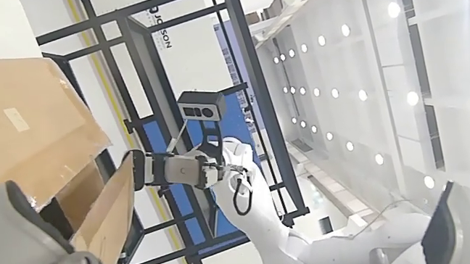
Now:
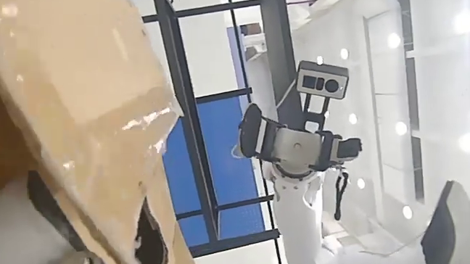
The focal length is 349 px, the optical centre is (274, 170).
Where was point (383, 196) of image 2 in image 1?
[403, 168]
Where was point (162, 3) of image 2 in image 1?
[127, 25]
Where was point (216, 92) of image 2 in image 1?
[217, 89]
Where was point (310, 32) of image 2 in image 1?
[308, 13]
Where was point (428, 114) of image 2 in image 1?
[438, 80]
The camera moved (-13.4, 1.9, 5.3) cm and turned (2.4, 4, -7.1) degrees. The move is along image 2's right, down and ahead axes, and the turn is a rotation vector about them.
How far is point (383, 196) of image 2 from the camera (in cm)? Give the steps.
In image 1: (403, 168)
Lens distortion: small
With the camera's turn undone = (403, 168) rotated by (-2.4, -4, 7.1) degrees = (375, 197)
Parallax in x = 375 - 383 = -8 px, too small to triangulate
Depth ≈ 621.8 cm
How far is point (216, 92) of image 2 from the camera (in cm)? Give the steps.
In image 1: (217, 89)
Lens distortion: small
With the camera's turn undone = (217, 89) rotated by (-2.4, -4, 7.1) degrees = (202, 95)
Parallax in x = 202 - 216 = -14 px
Pixels from centre = 202 - 274 = -72 px
Depth = (focal length * move right - pixels from centre * move ahead) / parallax = (349 * (-13.4) - (-72) * 5.3) / (-14) = (-4676.6 - (-381.6)) / (-14) = -4295 / (-14) = 306.8 cm
